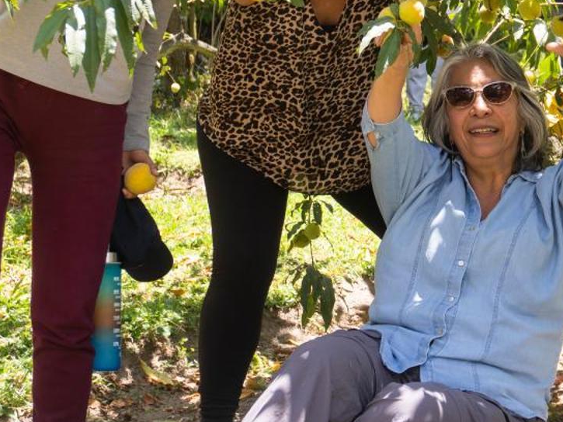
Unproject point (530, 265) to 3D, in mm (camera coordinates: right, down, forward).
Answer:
(542, 121, 2796)

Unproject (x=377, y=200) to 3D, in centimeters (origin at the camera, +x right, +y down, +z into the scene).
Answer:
(23, -2, 307)

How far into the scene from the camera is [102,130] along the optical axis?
2.72m

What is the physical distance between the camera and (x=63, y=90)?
2641 mm

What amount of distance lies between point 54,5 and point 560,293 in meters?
1.21

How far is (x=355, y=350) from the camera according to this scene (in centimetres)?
275

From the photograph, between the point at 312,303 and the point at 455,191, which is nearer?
the point at 455,191

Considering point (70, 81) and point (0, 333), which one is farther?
point (0, 333)

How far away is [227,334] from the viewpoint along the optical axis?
3.10 m

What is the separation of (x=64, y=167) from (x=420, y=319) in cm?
82

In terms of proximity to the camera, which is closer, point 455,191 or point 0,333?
point 455,191

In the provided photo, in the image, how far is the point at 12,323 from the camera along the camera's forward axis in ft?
14.1

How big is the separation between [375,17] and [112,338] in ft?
3.18

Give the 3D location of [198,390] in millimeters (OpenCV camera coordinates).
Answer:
(-238, 528, 3937)

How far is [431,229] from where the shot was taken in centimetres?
288

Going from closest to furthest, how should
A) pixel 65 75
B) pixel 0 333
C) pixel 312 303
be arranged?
pixel 65 75 → pixel 312 303 → pixel 0 333

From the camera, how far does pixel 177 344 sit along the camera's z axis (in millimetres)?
4281

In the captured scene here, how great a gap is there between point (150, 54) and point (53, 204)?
0.40 metres

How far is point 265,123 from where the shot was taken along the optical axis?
2.96 metres

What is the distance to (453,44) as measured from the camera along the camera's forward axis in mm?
2480

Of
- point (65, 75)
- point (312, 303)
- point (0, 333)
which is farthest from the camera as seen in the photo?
point (0, 333)

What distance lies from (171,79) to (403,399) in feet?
19.3

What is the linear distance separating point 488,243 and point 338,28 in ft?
1.96
